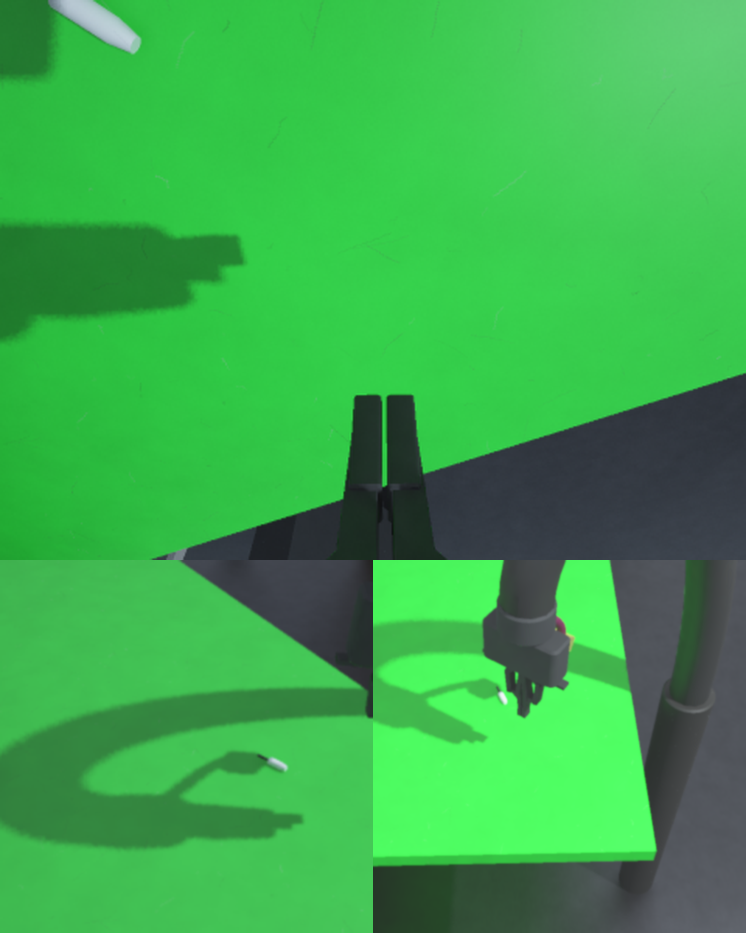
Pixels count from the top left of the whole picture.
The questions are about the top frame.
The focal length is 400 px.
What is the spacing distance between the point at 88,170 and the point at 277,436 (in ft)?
0.606

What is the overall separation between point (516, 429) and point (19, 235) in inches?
11.07

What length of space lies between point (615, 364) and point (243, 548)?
2.292m

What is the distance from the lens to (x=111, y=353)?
22.8 cm

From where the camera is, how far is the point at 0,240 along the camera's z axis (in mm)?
188

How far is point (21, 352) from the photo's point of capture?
0.231 meters

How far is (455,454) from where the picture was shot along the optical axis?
26.7 centimetres

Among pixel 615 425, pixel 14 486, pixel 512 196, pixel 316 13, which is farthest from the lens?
pixel 615 425

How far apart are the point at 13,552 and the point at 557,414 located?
51.6 centimetres

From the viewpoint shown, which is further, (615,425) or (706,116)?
(615,425)

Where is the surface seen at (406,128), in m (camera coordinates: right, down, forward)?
(0.013, -0.056, 0.148)

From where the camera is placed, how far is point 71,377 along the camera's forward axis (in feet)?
0.792

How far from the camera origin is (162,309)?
8.15 inches

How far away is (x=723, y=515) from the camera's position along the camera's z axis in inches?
62.22

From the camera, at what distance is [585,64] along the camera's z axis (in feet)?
0.433

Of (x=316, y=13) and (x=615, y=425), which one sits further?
(x=615, y=425)

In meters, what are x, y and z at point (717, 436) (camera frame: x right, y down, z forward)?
(1.152, 0.520, 1.290)
